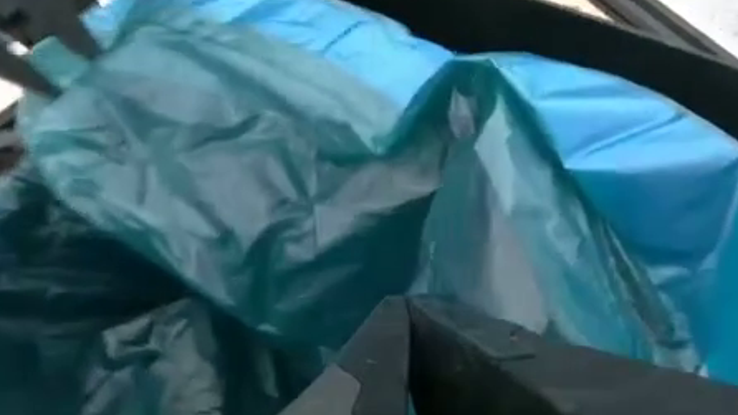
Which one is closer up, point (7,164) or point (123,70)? point (123,70)
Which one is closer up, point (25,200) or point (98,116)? point (98,116)
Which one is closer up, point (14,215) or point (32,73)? point (32,73)
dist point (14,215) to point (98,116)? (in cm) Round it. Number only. 6
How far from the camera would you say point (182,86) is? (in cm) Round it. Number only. 17
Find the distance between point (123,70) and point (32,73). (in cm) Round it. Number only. 3
